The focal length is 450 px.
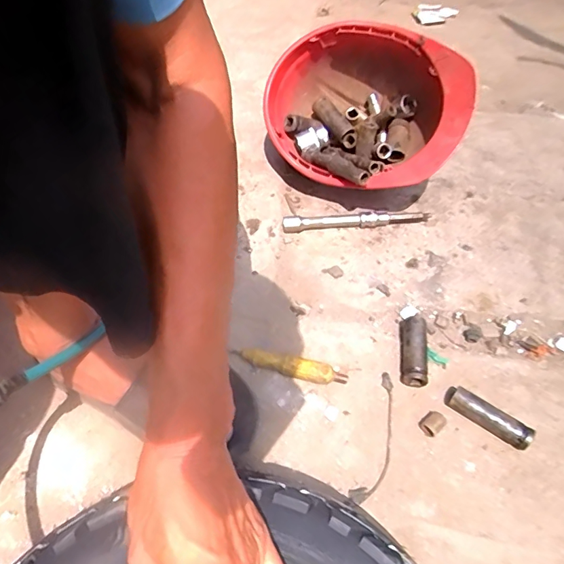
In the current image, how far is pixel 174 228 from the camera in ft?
0.938

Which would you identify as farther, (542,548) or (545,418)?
(545,418)

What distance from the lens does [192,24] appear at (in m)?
0.267

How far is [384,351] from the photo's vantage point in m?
0.529

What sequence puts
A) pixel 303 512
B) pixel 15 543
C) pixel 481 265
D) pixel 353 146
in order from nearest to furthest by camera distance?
pixel 303 512 → pixel 15 543 → pixel 481 265 → pixel 353 146

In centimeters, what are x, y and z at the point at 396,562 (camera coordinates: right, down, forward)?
(8.2, 20.1, 32.9)

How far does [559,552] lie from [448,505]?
93 mm

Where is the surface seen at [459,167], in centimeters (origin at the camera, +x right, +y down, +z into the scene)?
(28.3, -18.3, 73.1)

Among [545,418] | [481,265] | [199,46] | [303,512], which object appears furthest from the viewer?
[481,265]

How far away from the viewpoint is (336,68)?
727 mm

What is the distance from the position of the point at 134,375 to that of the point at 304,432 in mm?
182

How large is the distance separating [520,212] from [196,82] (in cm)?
55.7

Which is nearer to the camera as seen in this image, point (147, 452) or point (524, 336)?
point (147, 452)

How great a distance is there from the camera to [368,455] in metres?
0.454

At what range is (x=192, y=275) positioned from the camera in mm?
294

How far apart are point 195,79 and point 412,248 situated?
16.73 inches

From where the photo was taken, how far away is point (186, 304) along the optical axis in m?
0.294

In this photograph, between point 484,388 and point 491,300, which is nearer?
point 484,388

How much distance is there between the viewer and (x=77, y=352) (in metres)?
0.407

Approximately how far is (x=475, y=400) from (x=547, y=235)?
305mm

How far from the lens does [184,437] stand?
0.279 meters

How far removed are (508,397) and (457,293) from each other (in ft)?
0.452

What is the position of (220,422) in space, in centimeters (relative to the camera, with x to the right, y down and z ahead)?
(-4.1, 9.4, 30.1)
